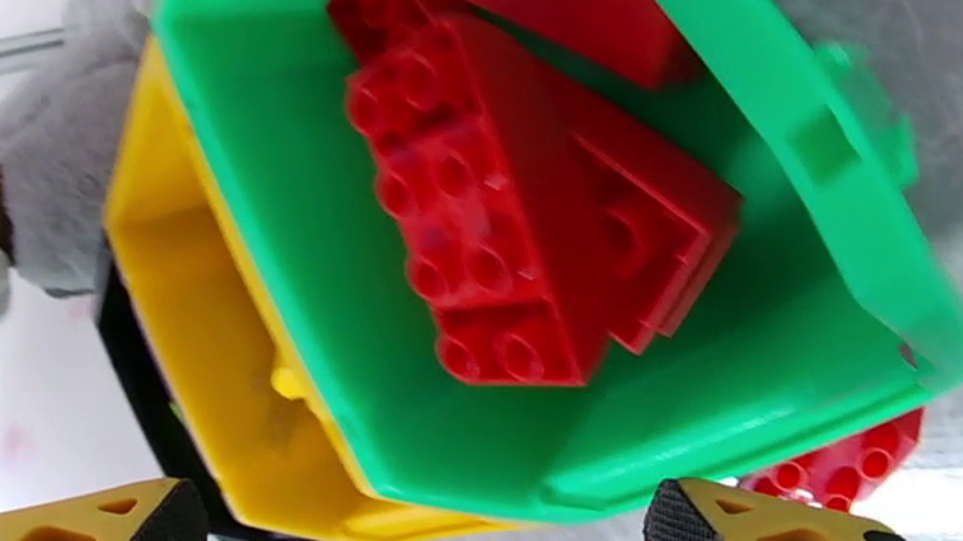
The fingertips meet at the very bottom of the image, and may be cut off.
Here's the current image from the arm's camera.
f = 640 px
| wrist frame vert delta from the gripper axis to the green bin @ (253, 43) (inches; count down as positive) | -2 |
| the green bin @ (253, 43) distance along gripper axis (inches) | 5 |
| the green bin @ (253, 43) left or right of hand | left |
